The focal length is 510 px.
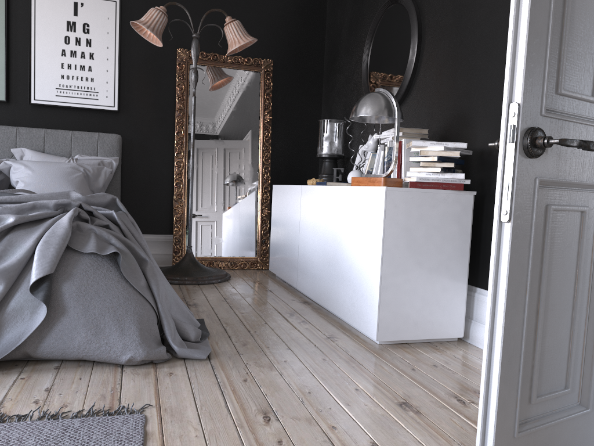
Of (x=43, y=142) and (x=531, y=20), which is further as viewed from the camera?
(x=43, y=142)

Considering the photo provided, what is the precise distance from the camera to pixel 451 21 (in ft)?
10.9

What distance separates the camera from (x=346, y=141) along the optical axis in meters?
4.96

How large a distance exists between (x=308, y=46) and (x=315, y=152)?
1133 millimetres

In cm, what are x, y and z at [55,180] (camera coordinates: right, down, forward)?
(-198, -44, 423)

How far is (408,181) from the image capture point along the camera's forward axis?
297cm

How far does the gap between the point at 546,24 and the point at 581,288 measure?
2.47 ft

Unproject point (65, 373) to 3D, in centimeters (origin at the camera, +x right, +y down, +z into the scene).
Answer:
(-101, 61, 224)

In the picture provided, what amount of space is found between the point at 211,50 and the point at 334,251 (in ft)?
9.56

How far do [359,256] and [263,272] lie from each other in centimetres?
234

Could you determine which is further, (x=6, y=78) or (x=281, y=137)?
(x=281, y=137)

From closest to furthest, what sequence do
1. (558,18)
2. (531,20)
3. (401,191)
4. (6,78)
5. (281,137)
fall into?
(531,20)
(558,18)
(401,191)
(6,78)
(281,137)

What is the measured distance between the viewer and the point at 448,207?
2.86m

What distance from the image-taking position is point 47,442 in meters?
1.63

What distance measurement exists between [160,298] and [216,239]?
2666 millimetres

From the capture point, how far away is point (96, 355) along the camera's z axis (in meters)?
2.32

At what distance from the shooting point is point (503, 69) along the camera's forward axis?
2.84m

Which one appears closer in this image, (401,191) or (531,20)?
(531,20)

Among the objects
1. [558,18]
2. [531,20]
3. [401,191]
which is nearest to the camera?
[531,20]

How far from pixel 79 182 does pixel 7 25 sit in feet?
5.50

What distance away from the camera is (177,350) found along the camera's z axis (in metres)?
2.46

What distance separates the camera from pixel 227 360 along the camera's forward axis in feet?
8.21

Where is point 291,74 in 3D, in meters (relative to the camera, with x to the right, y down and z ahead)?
(-0.06, -1.70, 5.51)
